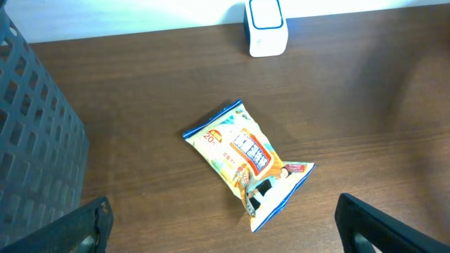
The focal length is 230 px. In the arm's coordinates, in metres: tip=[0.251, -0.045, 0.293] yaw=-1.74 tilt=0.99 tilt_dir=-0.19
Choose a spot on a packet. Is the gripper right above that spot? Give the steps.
Packet: at (263, 178)
Where the gripper would land: (218, 247)
Gap right in the image ≈ 0.068 m
Gap up in the image ≈ 0.095 m
Image right, in the arm's axes = (cos(yaw), sin(yaw)) = (cos(-1.74), sin(-1.74)) = (-0.168, -0.986)
Image up, in the arm's axes = (-sin(yaw), cos(yaw)) = (0.986, -0.168)
Move = gap right * image right + gap up * image up = 0.068 * (-0.168, -0.986) + 0.095 * (0.986, -0.168) = (0.082, -0.083) m
New position = tip + move = (0.251, -0.045) + (0.082, -0.083) = (0.333, -0.128) m
Distance to move = sqrt(0.082^2 + (-0.083)^2) = 0.117 m
Lined up (within 0.02 m)? 0.117 >= 0.02, so no
